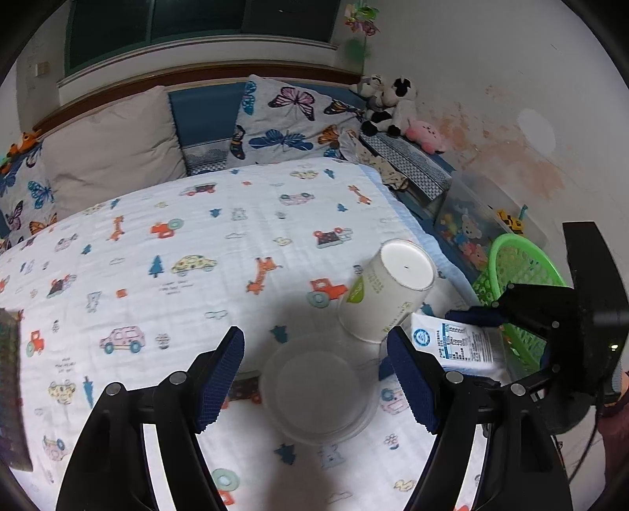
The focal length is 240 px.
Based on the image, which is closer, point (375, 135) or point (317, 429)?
point (317, 429)

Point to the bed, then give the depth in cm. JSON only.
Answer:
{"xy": [157, 236], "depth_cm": 25.5}

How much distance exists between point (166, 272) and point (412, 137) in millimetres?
1155

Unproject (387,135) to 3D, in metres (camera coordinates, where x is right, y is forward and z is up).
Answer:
(0.364, 1.031, 0.655)

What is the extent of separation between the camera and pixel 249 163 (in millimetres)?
875

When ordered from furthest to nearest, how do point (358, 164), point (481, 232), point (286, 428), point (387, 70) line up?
point (387, 70) → point (481, 232) → point (358, 164) → point (286, 428)

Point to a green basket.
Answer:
[523, 267]

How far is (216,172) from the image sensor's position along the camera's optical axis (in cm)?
36.3

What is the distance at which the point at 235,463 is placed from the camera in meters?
0.132

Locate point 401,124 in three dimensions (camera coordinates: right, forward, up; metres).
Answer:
(0.426, 0.966, 0.693)

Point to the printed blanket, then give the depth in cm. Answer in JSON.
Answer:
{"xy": [236, 236], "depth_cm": 27.7}

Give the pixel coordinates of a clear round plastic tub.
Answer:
(319, 393)

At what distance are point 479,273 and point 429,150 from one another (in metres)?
0.617

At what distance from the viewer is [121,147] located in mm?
582

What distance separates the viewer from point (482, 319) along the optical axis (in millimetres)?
168

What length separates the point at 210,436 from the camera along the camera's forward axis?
0.466 ft

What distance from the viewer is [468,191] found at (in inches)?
26.03

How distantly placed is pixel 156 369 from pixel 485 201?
1.181 metres

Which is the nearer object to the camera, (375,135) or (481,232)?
(481,232)

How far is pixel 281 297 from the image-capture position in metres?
0.236

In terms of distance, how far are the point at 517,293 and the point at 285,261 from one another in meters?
0.240
